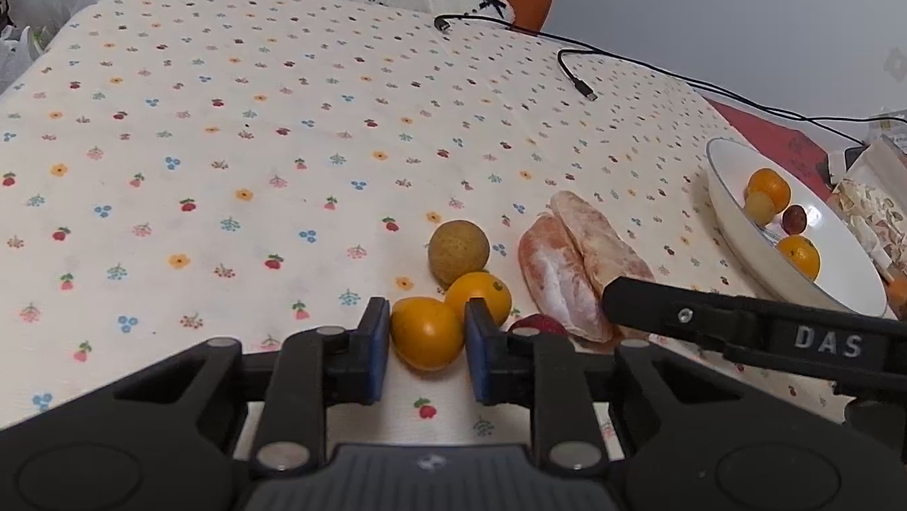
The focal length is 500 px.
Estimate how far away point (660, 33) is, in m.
1.231
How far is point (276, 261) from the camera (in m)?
0.186
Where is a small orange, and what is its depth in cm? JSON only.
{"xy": [801, 245], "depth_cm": 27.6}
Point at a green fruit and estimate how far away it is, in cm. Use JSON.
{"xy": [459, 247], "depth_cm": 19.7}
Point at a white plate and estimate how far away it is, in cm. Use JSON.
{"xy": [849, 284], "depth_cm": 30.5}
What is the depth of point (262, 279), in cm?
17.7
